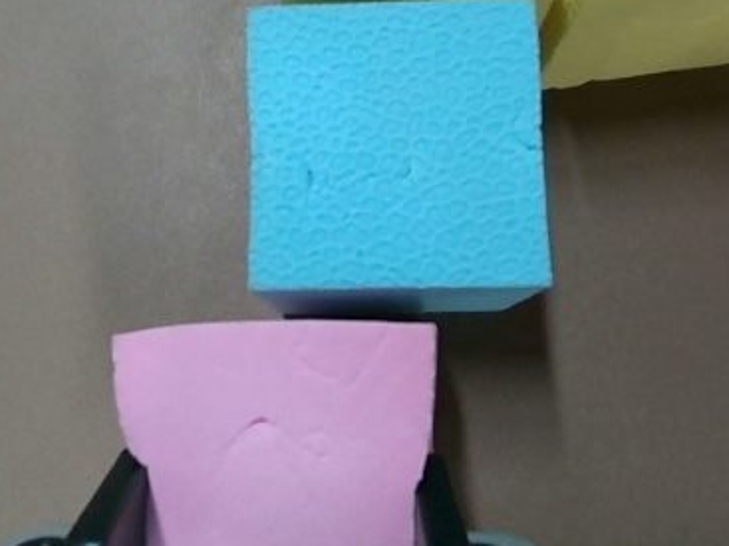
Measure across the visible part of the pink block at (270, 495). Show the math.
Physical span ≈ 4.9 cm
Edge pixels: (151, 495), (416, 495)
Apparent span = 416 − 151 = 265 px
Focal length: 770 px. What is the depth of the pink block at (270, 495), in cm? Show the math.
Distance from the camera = focal length × physical span ÷ apparent span = 770 × 4.9 ÷ 265 = 14.2 cm
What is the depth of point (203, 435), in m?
0.146
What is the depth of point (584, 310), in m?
0.203
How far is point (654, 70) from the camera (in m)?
0.210
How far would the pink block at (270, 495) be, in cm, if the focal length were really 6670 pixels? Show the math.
Distance from the camera = focal length × physical span ÷ apparent span = 6670 × 4.9 ÷ 265 = 123.3 cm
